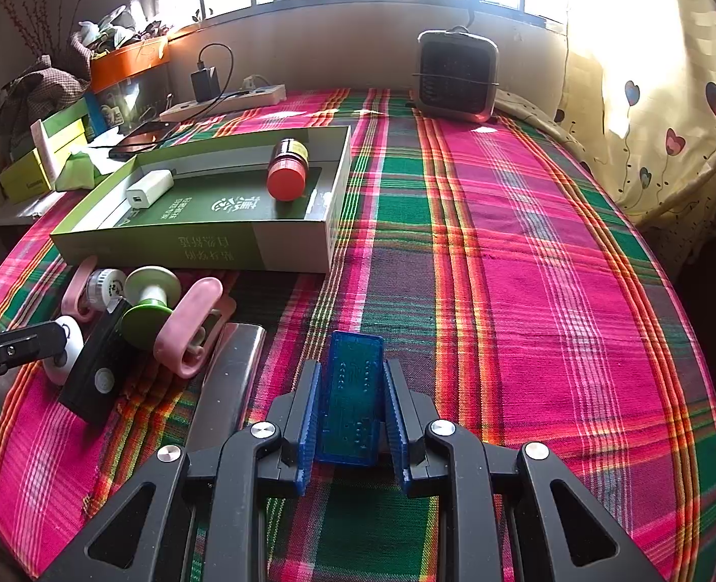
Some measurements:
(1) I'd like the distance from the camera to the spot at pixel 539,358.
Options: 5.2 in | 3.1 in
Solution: 5.2 in
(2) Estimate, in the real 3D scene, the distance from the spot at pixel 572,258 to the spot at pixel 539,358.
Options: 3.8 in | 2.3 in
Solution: 3.8 in
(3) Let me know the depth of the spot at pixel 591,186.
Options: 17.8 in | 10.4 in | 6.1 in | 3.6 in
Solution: 10.4 in
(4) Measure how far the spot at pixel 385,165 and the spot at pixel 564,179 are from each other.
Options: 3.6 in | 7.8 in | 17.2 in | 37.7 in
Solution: 7.8 in
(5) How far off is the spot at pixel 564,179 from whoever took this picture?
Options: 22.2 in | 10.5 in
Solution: 10.5 in
